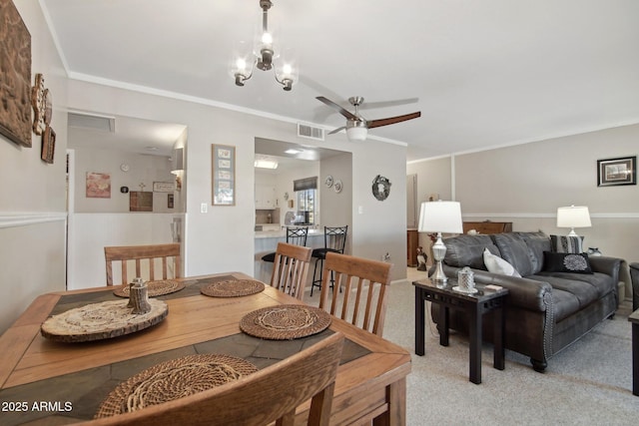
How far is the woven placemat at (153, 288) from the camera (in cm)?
153.5
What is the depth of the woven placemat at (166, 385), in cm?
69.7
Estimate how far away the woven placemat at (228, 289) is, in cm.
153.7
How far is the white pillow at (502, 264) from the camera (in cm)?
263.1
